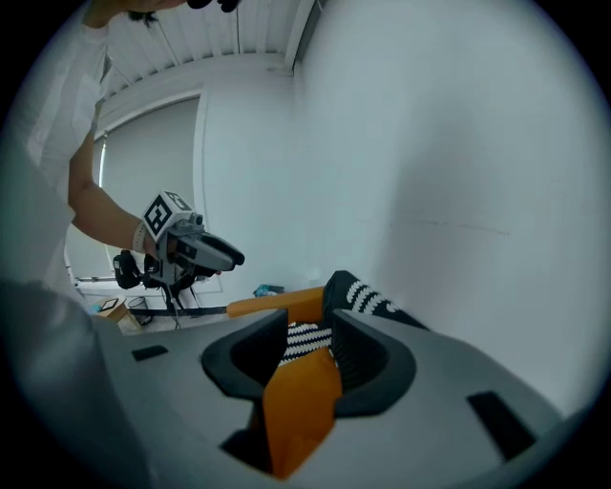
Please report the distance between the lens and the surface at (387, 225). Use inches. Looks like 17.9 in.
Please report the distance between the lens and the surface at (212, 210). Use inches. Looks like 45.2 in.
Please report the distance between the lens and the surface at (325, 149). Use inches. Looks like 32.1 in.
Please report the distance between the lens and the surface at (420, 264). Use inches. Looks like 13.3 in.
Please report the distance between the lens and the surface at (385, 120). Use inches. Looks like 14.3 in.
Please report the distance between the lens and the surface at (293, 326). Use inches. Looks like 27.4 in.
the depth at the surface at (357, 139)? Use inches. I'd estimate 20.4 in.
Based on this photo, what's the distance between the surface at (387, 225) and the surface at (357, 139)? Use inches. That's roughly 15.2 in.
